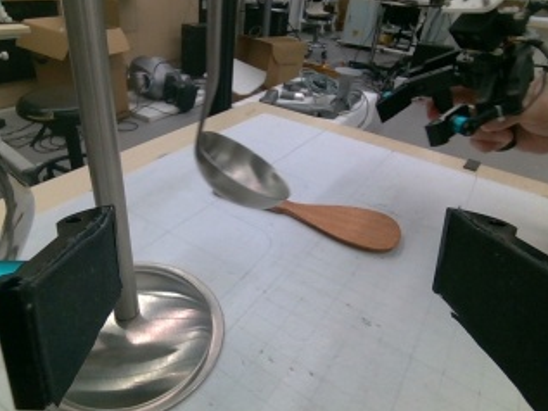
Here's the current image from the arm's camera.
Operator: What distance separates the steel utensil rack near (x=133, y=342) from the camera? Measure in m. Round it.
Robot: 0.26 m
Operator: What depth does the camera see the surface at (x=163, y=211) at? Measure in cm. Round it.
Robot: 42 cm
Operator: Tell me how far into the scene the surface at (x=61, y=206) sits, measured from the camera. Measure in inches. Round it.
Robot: 16 in
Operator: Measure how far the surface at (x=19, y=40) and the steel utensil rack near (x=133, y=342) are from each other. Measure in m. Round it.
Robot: 2.45 m
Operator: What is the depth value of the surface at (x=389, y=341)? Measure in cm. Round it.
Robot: 31 cm
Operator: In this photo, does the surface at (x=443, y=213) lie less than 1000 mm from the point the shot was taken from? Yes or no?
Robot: yes
